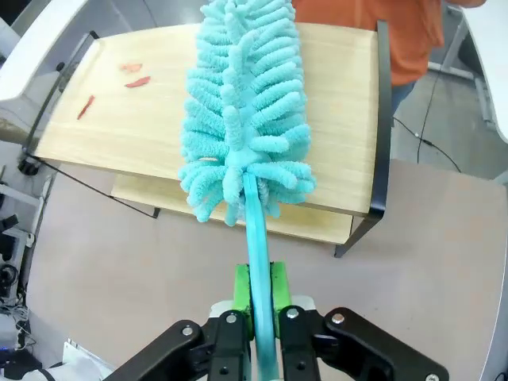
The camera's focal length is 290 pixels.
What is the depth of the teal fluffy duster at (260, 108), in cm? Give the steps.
Real span ~ 7.1 cm
Opposite edges: (187, 116), (304, 104)
Span in pixels = sqrt((304 - 187)**2 + (116 - 104)**2) = 118 px
Depth = focal length * real span / span in pixels = 290 * 7.1 / 118 = 17.4 cm
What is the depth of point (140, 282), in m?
0.576
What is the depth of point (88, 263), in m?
0.617
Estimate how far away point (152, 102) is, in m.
0.271
